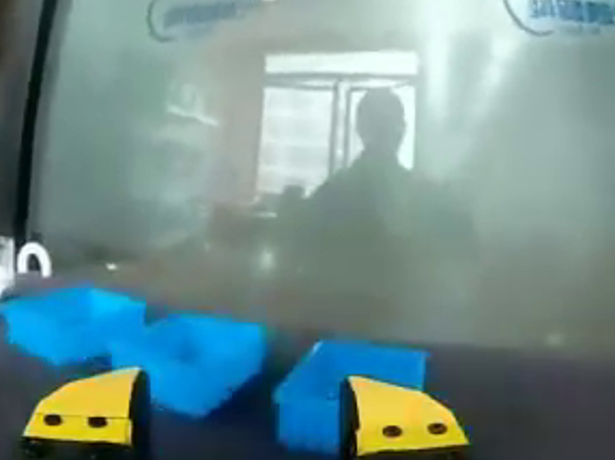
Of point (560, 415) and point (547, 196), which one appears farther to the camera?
point (547, 196)

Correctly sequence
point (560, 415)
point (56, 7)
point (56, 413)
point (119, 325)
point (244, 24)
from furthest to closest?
1. point (56, 7)
2. point (244, 24)
3. point (119, 325)
4. point (560, 415)
5. point (56, 413)

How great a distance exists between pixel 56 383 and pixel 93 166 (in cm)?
54.5

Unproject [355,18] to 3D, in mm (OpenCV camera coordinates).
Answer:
(83, -332, 667)

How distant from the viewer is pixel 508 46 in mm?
609

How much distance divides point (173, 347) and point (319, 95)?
17.04 inches

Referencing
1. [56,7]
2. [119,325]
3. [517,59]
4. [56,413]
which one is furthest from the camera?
[56,7]

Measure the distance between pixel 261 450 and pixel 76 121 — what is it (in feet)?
2.509

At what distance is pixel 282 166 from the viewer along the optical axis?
72.0 centimetres

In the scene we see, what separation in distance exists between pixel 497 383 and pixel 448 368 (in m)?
0.076

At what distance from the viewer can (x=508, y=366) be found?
56.0cm

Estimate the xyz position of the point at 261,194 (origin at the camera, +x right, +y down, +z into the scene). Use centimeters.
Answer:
(-7.4, -5.7, 73.5)

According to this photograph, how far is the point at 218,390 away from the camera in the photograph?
41.2cm

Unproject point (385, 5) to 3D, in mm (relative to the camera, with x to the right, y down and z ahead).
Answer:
(132, -349, 652)

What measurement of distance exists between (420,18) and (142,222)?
1.963 feet

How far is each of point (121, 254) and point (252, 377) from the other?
1.480 feet

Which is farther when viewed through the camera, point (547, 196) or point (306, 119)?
point (306, 119)

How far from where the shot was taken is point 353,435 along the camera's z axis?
8.8 centimetres

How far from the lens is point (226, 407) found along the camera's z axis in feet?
1.392

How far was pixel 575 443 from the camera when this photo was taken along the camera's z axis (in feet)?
1.132

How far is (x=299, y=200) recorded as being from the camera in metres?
0.719

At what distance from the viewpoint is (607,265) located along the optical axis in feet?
1.958

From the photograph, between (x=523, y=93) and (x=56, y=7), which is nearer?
(x=523, y=93)
